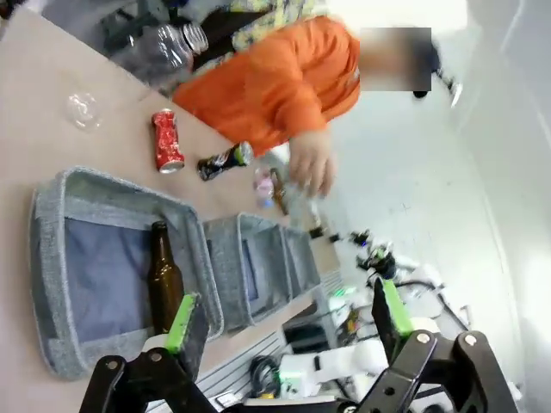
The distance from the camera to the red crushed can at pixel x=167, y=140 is 22.5 inches.
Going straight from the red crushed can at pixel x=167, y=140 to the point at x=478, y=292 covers 136.5 inches.
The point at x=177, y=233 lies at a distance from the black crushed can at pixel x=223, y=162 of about 9.5 inches.
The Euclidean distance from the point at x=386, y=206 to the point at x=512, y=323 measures 80.9 inches.
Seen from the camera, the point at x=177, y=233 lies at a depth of 20.6 inches.
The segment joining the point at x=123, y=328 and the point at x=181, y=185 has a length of 13.5 inches.
